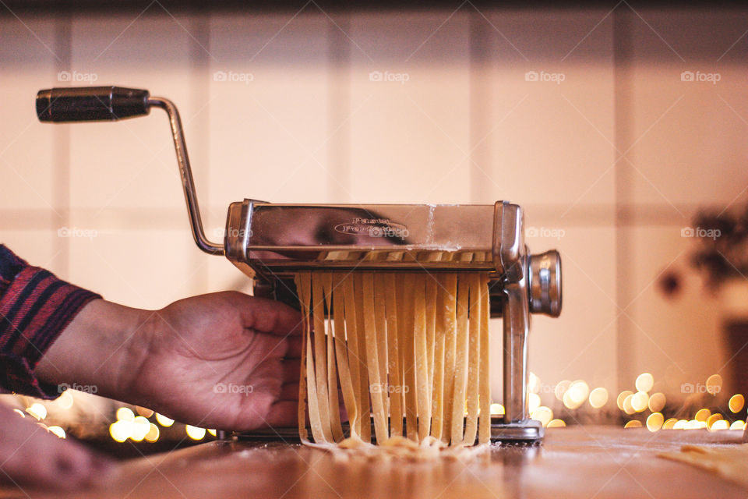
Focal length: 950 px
Side to side, the width of the black handle grip is about 24 millimeters.
Measured from the camera, the pasta machine roller is 599 millimeters away.
The actual length of the black handle grip is close to 78 millimeters.
The longest measurement of the pasta machine roller is around 360 millimeters.
